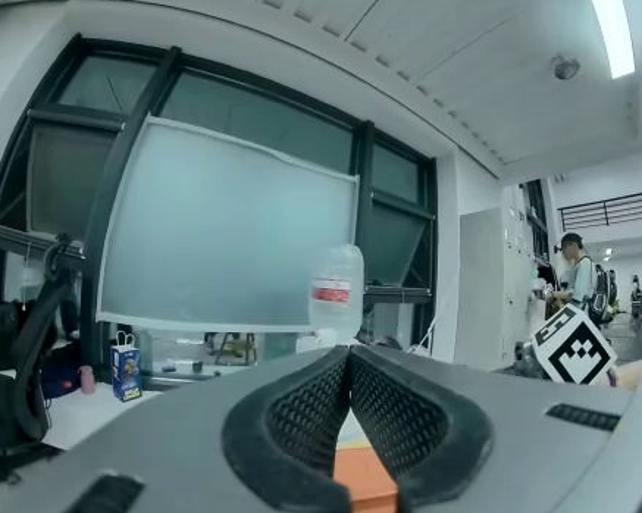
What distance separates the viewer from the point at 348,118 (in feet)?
5.741

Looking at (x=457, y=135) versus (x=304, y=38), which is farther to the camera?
(x=457, y=135)

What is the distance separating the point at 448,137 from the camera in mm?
1879

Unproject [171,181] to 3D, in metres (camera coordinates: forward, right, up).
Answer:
(1.191, -0.922, 0.440)

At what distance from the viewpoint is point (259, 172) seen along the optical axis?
1.437 m

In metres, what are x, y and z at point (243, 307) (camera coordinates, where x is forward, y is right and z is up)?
(1.375, -0.494, -0.328)

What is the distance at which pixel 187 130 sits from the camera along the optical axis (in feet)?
3.996

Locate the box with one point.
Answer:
(360, 484)

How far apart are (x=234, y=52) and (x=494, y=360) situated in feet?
9.884

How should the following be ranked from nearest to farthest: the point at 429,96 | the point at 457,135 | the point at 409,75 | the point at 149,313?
the point at 149,313 < the point at 409,75 < the point at 429,96 < the point at 457,135

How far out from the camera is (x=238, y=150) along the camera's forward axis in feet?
4.509

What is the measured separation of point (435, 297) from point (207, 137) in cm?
233.0

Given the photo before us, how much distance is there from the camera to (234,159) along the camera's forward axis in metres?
1.362

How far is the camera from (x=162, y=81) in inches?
42.26

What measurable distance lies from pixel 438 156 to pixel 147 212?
8.800 feet

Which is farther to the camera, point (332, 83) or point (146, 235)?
point (332, 83)

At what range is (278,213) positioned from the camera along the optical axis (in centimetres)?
149.6

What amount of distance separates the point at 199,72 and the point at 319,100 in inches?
38.78
